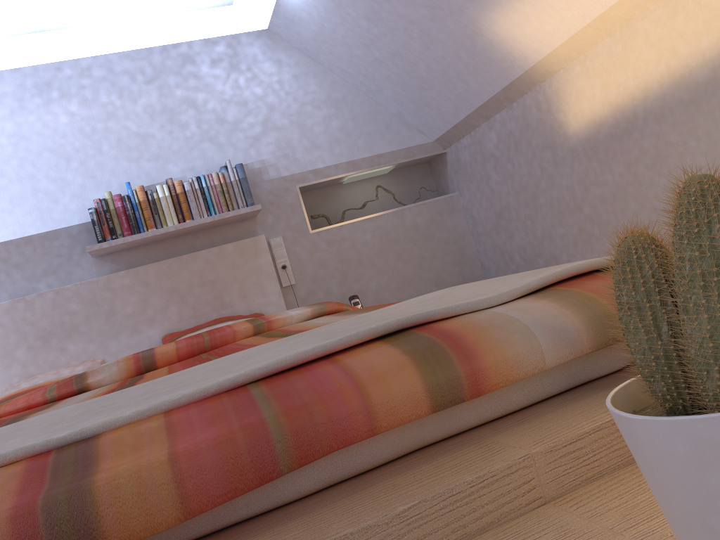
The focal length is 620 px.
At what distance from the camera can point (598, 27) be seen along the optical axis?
2506 millimetres

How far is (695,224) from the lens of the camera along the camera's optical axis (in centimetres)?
39

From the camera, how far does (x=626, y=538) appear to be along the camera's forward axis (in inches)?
20.4

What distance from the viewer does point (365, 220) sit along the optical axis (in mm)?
3822

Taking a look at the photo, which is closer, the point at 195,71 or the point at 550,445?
the point at 550,445

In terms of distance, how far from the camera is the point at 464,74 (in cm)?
322

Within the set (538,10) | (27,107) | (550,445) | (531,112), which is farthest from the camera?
(27,107)

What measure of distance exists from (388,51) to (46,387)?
7.66ft

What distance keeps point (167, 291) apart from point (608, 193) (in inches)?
89.0

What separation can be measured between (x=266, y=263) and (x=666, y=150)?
2.08 m

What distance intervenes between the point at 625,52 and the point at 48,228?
9.53ft

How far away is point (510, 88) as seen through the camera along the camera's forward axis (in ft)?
10.3

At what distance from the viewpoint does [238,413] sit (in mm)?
693

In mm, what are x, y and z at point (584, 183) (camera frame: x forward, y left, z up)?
(2896, -1043, 403)

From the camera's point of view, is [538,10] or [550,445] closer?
[550,445]

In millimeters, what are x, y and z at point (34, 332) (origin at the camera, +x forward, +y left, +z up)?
(3144, 1643, -314)

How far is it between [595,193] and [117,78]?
262 cm

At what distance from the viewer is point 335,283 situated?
373 cm

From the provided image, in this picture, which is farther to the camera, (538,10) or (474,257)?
(474,257)

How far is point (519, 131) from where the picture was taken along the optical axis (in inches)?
128

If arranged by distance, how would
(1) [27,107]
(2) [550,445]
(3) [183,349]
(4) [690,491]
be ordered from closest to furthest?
(4) [690,491] → (2) [550,445] → (3) [183,349] → (1) [27,107]

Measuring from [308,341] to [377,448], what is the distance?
0.25m

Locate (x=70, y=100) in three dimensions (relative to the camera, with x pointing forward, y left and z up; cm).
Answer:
(341, 158, 92)
